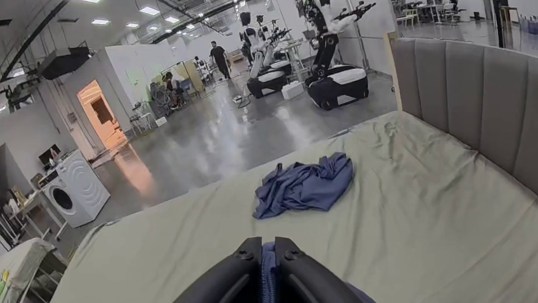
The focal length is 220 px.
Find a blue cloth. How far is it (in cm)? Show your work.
Location: (303, 185)
Edge pixels: (256, 196), (351, 177)
Span in the image = sqrt((351 - 256)**2 + (196 - 177)**2) = 97 px
Real span ~ 33.2 cm
Distance = focal length * real span / span in the image = 220 * 33.2 / 97 = 75.3 cm
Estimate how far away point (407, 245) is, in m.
0.420
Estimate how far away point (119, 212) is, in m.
2.199
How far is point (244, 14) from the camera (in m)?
3.439
